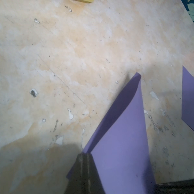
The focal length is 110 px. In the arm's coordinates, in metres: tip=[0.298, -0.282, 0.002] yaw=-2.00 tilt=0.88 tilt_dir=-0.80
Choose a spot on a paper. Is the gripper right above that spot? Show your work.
Paper: at (120, 134)
Spot straight below the gripper: (85, 158)
Error right in the picture ≈ 0.036 m
Error up in the picture ≈ 0.019 m
Picture right, in the arm's axes = (cos(yaw), sin(yaw)) = (cos(-2.00), sin(-2.00)) = (-0.416, -0.909)
Picture up, in the arm's axes = (-sin(yaw), cos(yaw)) = (0.909, -0.416)
Move = error right × picture right + error up × picture up = 0.036 × (-0.416, -0.909) + 0.019 × (0.909, -0.416) = (0.002, -0.041) m
Goal = tip + move = (0.298, -0.282) + (0.002, -0.041) = (0.300, -0.323) m
Length of the move = √(0.002² + (-0.041)²) = 0.041 m
Lined up (within 0.02 m)? 0.041 ≥ 0.02, so no
